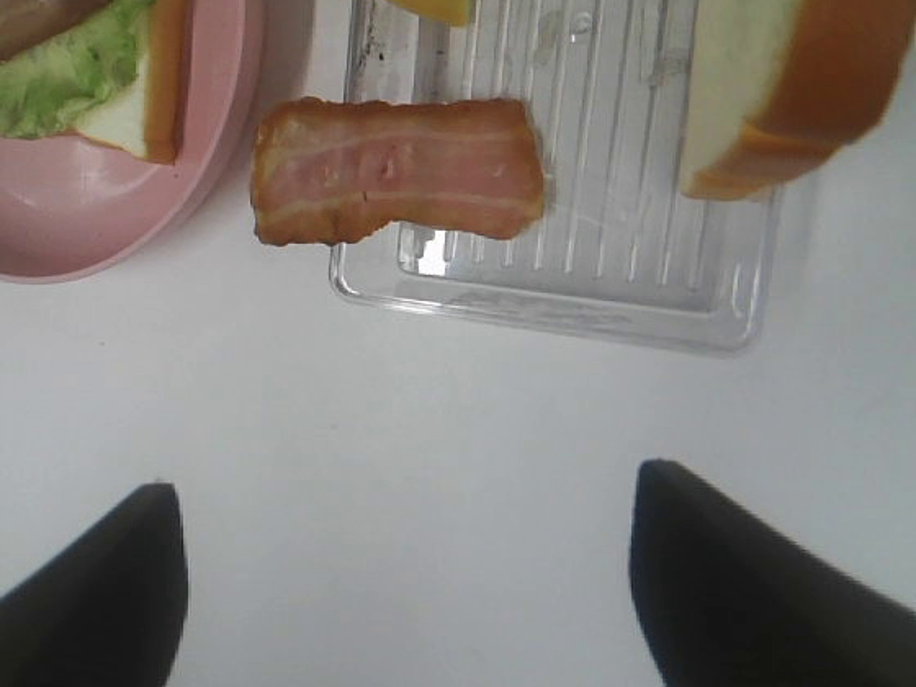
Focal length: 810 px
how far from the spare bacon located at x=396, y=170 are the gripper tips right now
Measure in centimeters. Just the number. 19
